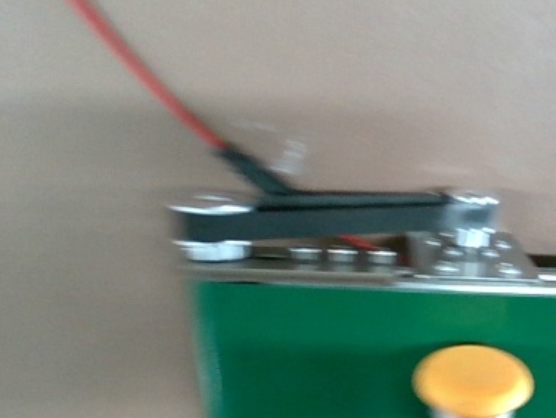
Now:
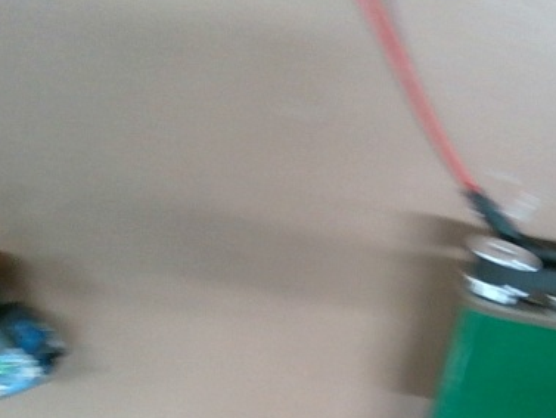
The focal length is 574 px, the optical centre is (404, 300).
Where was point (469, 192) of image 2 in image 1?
[223, 152]
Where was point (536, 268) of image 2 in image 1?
[247, 210]
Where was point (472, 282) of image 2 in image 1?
[183, 246]
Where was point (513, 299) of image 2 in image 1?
[240, 256]
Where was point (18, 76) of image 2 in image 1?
out of view
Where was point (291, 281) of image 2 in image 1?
[60, 292]
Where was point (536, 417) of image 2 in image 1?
[322, 402]
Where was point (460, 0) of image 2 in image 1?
out of view
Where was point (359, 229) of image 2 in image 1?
[113, 219]
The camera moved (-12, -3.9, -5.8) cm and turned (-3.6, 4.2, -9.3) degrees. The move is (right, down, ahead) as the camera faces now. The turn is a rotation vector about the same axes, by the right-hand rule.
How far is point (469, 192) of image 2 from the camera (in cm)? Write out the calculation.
Match in image 1: (223, 152)
Lens distortion: small
Corrected for the turn = (223, 152) rotated by (3.6, -4.2, 9.3) degrees = (202, 76)
Parallax in x = 202 − 469 = -267 px
Pixels from centre = 202 − 404 = -202 px
Depth = (focal length × move right − pixels from centre × move ahead) ÷ parallax = (574 × (-12) − (-202) × (-5.8)) ÷ (-267) = (-6888 − 1171.6) ÷ (-267) = -8059.6 ÷ (-267) = 30.2 cm
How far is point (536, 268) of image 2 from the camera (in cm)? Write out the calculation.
Match in image 1: (247, 210)
Lens distortion: small
Corrected for the turn = (247, 210) rotated by (3.6, -4.2, 9.3) degrees = (219, 142)
Parallax in x = 219 − 536 = -317 px
Pixels from centre = 219 − 404 = -185 px
Depth = (focal length × move right − pixels from centre × move ahead) ÷ parallax = (574 × (-12) − (-185) × (-5.8)) ÷ (-317) = (-6888 − 1073) ÷ (-317) = -7961 ÷ (-317) = 25.1 cm
